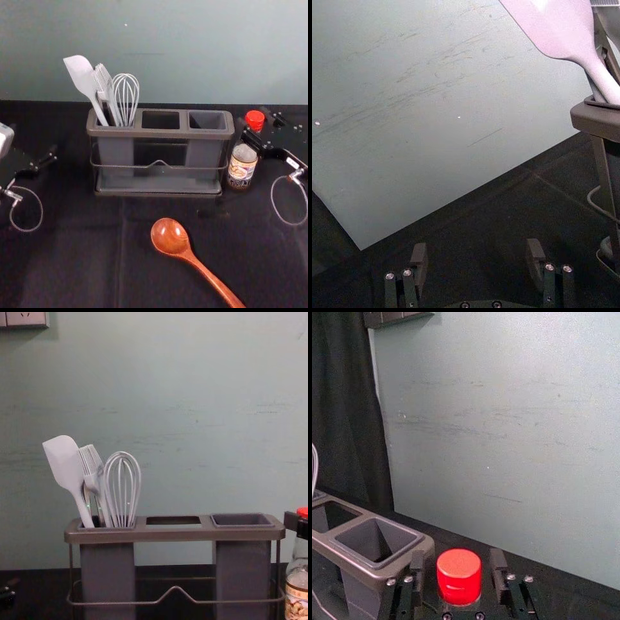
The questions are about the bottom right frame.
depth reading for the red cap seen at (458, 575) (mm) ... 154
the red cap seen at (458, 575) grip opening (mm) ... 29
